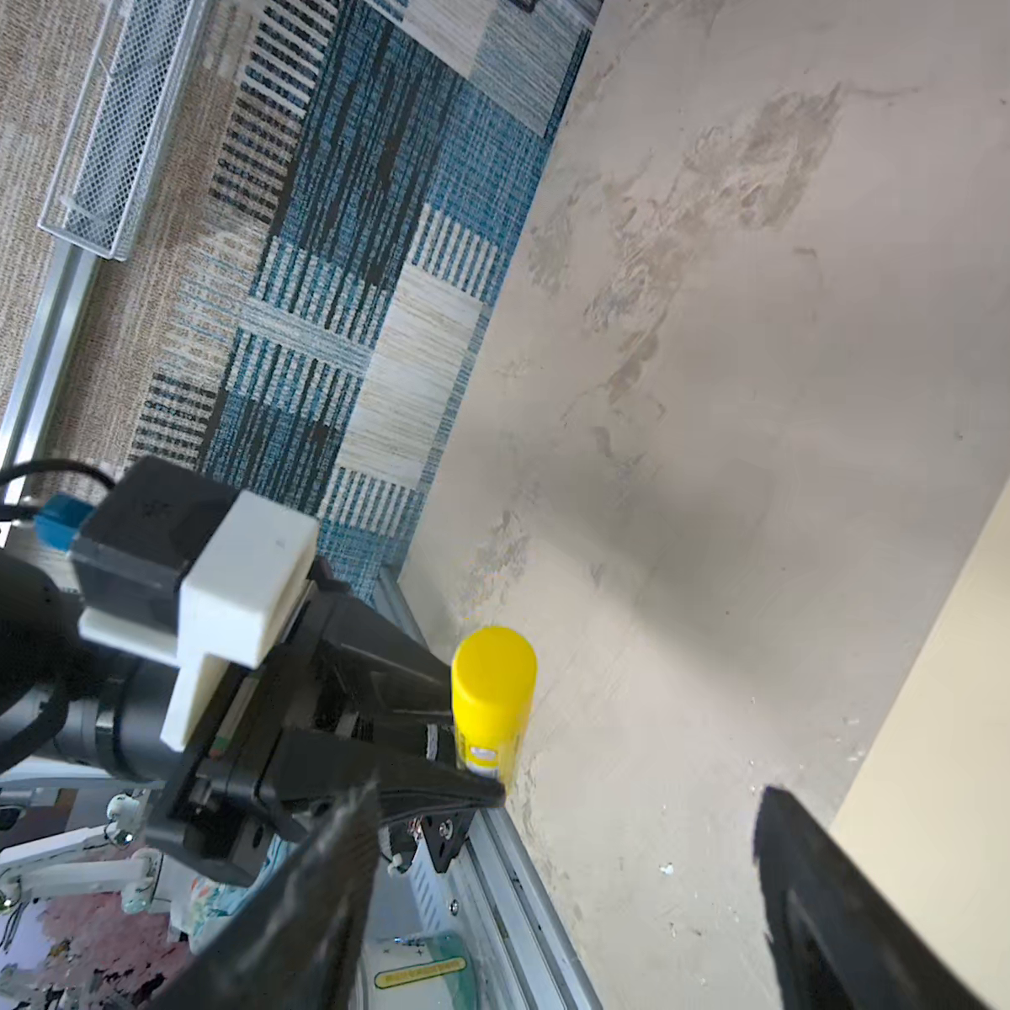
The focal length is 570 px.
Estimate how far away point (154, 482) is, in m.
0.140
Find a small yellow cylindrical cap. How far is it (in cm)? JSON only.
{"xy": [495, 661], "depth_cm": 16.8}
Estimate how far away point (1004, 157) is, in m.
0.238
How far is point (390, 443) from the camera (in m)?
0.749
